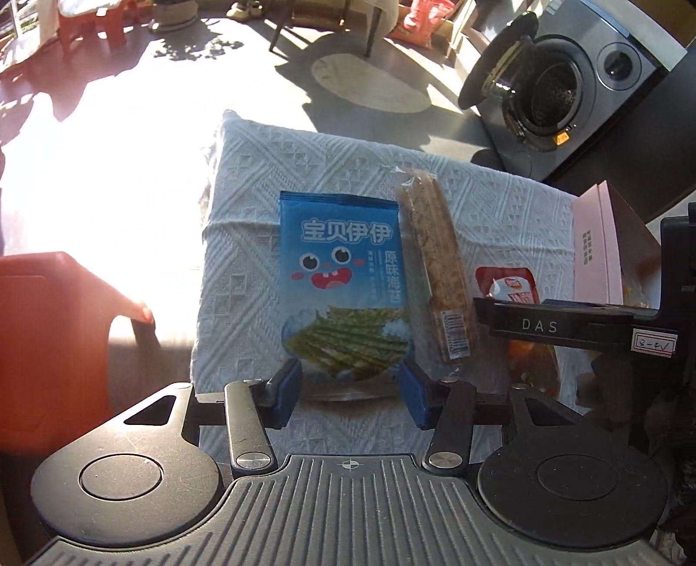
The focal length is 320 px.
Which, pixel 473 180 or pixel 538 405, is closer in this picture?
pixel 538 405

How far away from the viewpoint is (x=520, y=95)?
1017mm

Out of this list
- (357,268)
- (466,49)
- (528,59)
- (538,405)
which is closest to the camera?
(538,405)

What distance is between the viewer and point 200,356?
0.179m

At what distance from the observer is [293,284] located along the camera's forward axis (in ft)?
0.642

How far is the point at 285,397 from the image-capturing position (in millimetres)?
104

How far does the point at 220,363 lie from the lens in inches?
7.11

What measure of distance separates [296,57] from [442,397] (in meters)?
1.485

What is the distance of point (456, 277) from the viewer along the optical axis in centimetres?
21.2

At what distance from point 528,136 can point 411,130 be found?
1.505 ft

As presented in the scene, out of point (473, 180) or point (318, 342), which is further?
point (473, 180)

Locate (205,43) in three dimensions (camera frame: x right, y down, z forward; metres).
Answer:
(-0.649, -1.101, 1.054)

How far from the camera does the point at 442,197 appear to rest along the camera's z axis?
9.43 inches

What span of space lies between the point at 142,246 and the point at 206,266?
0.677 m

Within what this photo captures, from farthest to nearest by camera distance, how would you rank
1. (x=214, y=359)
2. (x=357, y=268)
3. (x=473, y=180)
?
1. (x=473, y=180)
2. (x=357, y=268)
3. (x=214, y=359)

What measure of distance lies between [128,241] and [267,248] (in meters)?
0.719

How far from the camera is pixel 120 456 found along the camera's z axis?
5.1 cm

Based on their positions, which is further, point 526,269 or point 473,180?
point 473,180

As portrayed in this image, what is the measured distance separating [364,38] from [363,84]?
50.7 cm

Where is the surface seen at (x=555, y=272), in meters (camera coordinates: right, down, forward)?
(0.218, -0.016, 0.293)

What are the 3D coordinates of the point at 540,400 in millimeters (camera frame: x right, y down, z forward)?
(57, 34, 80)

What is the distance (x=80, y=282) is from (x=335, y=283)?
44.2 centimetres

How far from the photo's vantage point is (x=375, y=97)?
3.746 ft
